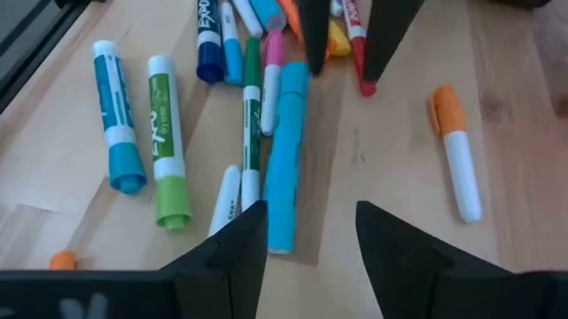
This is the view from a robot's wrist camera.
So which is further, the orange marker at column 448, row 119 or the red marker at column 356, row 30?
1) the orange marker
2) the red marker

2)

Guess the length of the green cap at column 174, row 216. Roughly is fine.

0.03 metres

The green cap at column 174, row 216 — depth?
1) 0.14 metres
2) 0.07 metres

1)

